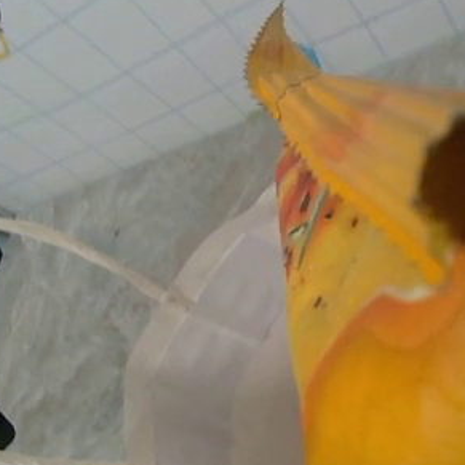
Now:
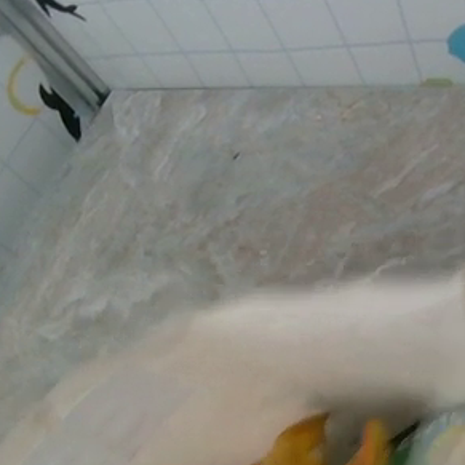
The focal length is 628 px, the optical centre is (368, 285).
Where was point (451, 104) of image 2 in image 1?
[267, 128]
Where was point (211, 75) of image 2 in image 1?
[87, 173]
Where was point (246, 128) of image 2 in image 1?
[121, 206]
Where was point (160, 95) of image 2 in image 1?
[52, 203]
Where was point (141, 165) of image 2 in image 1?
[49, 268]
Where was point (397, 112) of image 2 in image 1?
[228, 150]
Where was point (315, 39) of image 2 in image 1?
[147, 114]
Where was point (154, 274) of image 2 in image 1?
[74, 353]
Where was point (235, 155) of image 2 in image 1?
[117, 232]
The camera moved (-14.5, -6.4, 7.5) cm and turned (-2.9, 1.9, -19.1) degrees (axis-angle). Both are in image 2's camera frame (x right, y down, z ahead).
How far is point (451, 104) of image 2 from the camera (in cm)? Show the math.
Same point in image 1: (267, 128)
Lens distortion: small
With the camera's turn undone = (267, 128) rotated by (2.9, -1.9, 19.1) degrees = (308, 65)
Shift in x = 308 - 451 = -143 px
Pixels from centre = 308 - 368 = -60 px
Depth = (focal length · move right - pixels from centre · move ahead) / shift = (628 · (-14.5) - (-60) · 7.5) / (-143) = (-9106 - (-450)) / (-143) = -8656 / (-143) = 60.5 cm
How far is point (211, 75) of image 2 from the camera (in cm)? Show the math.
Same point in image 1: (87, 173)
Lens distortion: small
With the camera's turn undone = (87, 173) rotated by (2.9, -1.9, 19.1) degrees = (117, 46)
Shift in x = 117 - 211 = -94 px
Pixels from centre = 117 - 368 = -251 px
Depth = (focal length · move right - pixels from centre · move ahead) / shift = (628 · (-14.5) - (-251) · 7.5) / (-94) = (-9106 - (-1882.5)) / (-94) = -7223.5 / (-94) = 76.8 cm
